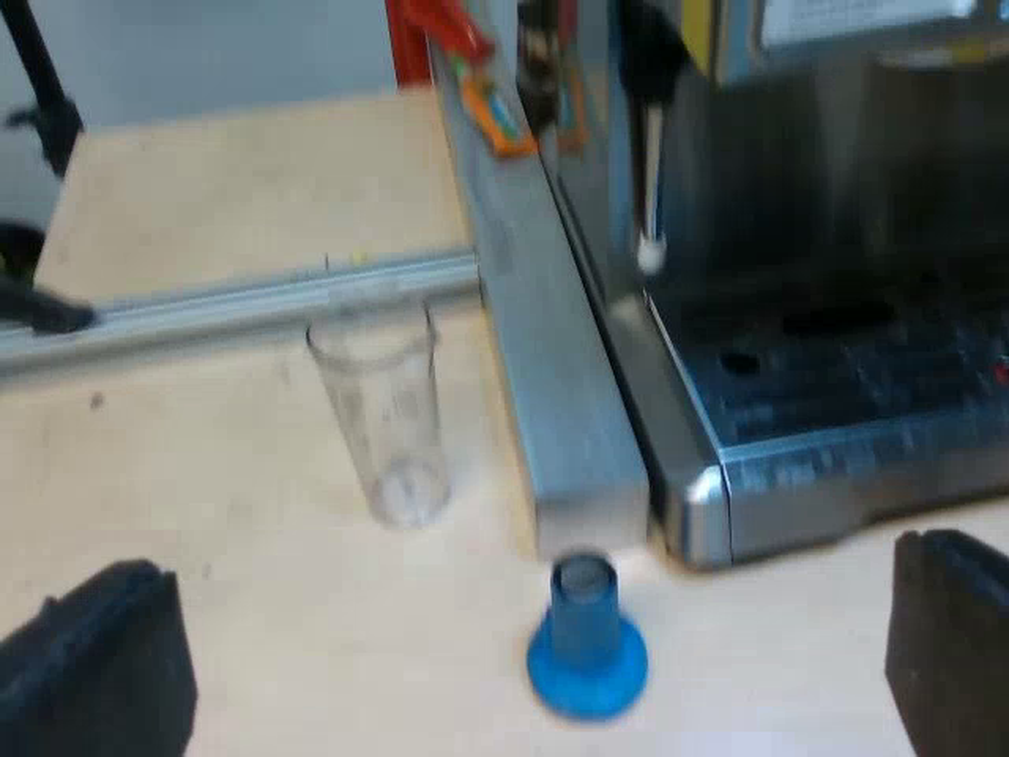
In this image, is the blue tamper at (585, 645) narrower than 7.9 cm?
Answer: Yes
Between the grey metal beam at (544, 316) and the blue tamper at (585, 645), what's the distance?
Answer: 18.0 cm
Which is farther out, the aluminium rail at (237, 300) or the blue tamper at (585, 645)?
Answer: The aluminium rail
